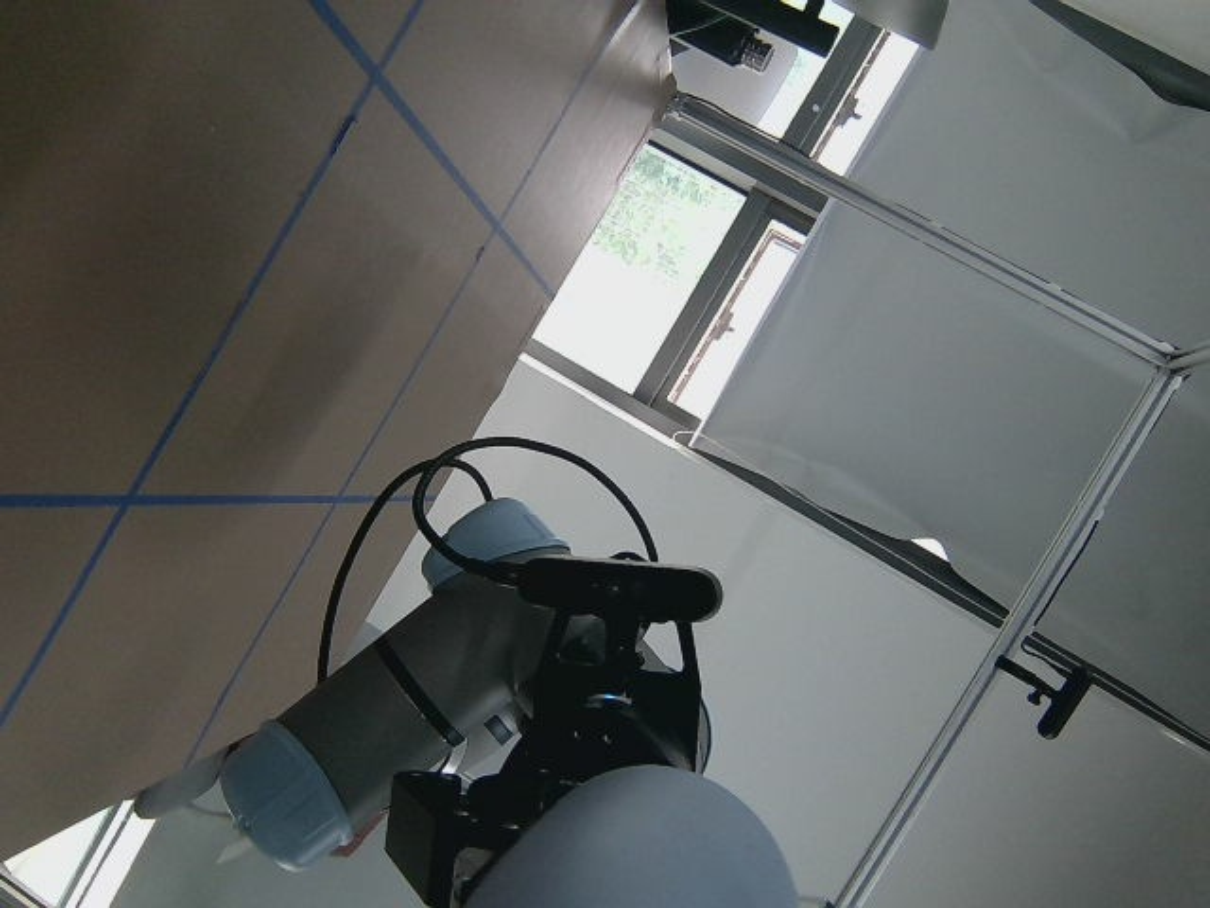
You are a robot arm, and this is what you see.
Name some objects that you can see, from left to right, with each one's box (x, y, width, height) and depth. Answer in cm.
- silver metal frame: [635, 189, 180, 239], 273.3 cm
- silver metal frame: [660, 95, 514, 272], 142.2 cm
- silver metal frame: [838, 369, 346, 539], 132.6 cm
- black clamp: [996, 656, 97, 84], 130.5 cm
- silver metal frame: [1168, 340, 42, 33], 129.3 cm

